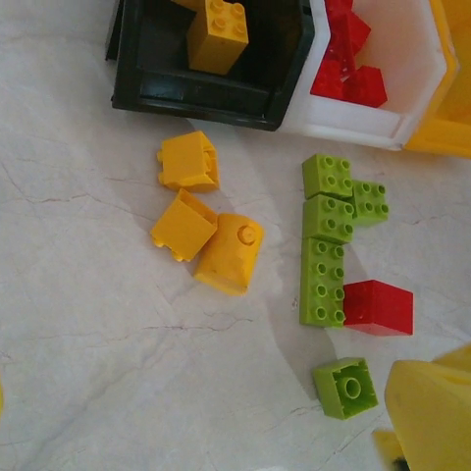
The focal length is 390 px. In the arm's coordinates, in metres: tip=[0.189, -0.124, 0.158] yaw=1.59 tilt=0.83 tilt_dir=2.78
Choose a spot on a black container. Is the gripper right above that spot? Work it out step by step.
Black container: pixel (157, 82)
Spot straight below the gripper: (95, 368)
Gap right in the image: about 0.020 m
Gap up in the image: about 0.168 m
Image right, in the arm's axes = (cos(yaw), sin(yaw)) = (cos(1.59), sin(1.59)) = (-0.019, 1.000)
Image up, in the arm's axes = (-sin(yaw), cos(yaw)) = (-1.000, -0.019)
Move = gap right * image right + gap up * image up = 0.020 * (-0.019, 1.000) + 0.168 * (-1.000, -0.019) = (-0.168, 0.017) m
Goal = tip + move = (0.189, -0.124) + (-0.168, 0.017) = (0.021, -0.107) m
Distance to move = sqrt((-0.168)^2 + 0.017^2) = 0.169 m
Lined up (within 0.02 m)? 0.169 >= 0.02, so no
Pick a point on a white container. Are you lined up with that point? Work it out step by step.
White container: pixel (403, 46)
Spot straight below the gripper: (95, 368)
Gap right in the image: about 0.221 m
Gap up in the image: about 0.245 m
Image right, in the arm's axes = (cos(yaw), sin(yaw)) = (cos(1.59), sin(1.59)) = (-0.019, 1.000)
Image up, in the arm's axes = (-sin(yaw), cos(yaw)) = (-1.000, -0.019)
Move = gap right * image right + gap up * image up = 0.221 * (-0.019, 1.000) + 0.245 * (-1.000, -0.019) = (-0.249, 0.216) m
Goal = tip + move = (0.189, -0.124) + (-0.249, 0.216) = (-0.060, 0.092) m
Distance to move = sqrt((-0.249)^2 + 0.216^2) = 0.330 m
Lined up (within 0.02 m)? 0.330 >= 0.02, so no
